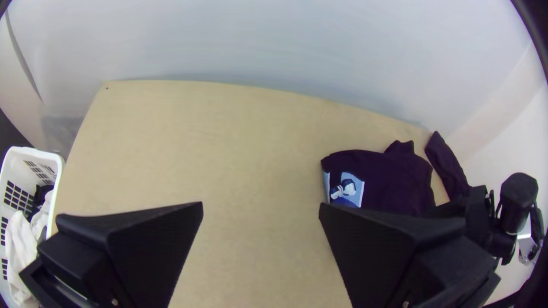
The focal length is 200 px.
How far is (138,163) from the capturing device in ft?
0.986

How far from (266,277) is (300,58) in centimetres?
43.4

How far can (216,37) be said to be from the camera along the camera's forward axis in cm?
33.4

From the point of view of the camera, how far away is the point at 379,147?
432mm

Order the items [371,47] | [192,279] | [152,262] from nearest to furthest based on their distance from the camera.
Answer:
1. [152,262]
2. [192,279]
3. [371,47]

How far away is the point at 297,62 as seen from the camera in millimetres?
405

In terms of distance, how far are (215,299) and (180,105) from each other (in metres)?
0.363

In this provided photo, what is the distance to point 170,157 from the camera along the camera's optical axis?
12.56 inches

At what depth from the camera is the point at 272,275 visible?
0.264 metres

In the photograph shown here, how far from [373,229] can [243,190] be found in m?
0.269

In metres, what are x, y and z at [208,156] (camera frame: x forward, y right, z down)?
(0.335, -0.091, -0.002)

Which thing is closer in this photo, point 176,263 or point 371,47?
point 176,263

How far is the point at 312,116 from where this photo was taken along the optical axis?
0.428 meters

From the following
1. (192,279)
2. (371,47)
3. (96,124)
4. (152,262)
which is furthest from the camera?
(371,47)

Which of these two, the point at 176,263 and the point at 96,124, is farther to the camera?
the point at 96,124

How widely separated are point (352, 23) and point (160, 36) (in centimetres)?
39.5

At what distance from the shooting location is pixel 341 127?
433 millimetres

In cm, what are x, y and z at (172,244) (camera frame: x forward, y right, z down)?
(7.1, -3.7, 3.7)

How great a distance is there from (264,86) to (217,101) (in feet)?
0.441

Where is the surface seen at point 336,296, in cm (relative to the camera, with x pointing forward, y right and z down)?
(25.8, 13.1, 23.9)

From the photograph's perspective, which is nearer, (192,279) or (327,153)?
(192,279)

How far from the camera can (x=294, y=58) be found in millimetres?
395

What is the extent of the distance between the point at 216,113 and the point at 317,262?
33.3 cm
